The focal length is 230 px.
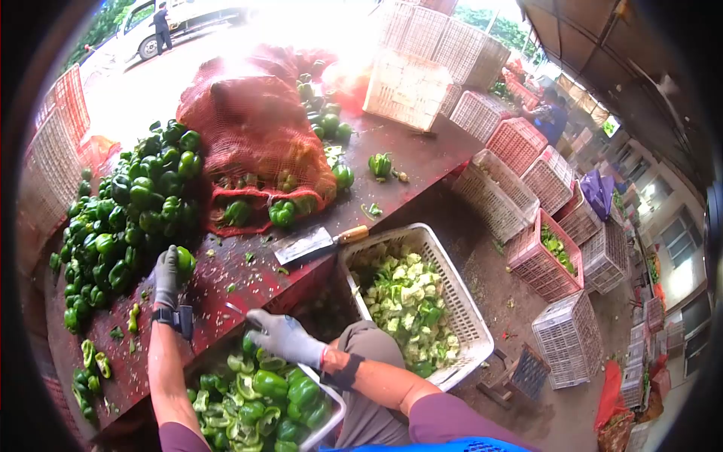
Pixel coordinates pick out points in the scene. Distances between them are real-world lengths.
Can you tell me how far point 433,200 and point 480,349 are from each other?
0.795m

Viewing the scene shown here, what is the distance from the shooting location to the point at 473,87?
1.292m

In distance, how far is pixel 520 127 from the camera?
1.221 meters

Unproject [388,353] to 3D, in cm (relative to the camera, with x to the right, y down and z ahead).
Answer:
(3.7, 23.5, 44.2)

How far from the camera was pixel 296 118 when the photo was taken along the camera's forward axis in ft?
1.901

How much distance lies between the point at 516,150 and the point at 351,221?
1337 mm

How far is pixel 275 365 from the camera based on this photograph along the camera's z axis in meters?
0.489

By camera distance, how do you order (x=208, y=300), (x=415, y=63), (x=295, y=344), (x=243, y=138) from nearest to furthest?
(x=295, y=344)
(x=208, y=300)
(x=243, y=138)
(x=415, y=63)

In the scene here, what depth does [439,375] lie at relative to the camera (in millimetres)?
672

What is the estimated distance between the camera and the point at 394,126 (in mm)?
972

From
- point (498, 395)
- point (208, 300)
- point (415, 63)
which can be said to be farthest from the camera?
point (415, 63)

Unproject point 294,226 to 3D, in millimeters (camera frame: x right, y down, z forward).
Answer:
(-204, -38, 606)

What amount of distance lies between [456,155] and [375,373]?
102.8cm

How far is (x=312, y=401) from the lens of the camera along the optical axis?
455 mm

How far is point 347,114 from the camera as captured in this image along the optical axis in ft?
3.185

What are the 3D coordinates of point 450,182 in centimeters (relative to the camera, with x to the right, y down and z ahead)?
(45.6, -33.2, 123.3)

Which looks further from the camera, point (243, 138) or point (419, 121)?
point (419, 121)

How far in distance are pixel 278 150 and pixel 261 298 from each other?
37.4cm

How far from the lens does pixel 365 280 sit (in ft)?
2.426

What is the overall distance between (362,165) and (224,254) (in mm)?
544

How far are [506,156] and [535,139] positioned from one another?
27.4cm

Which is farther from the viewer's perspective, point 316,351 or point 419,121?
point 419,121
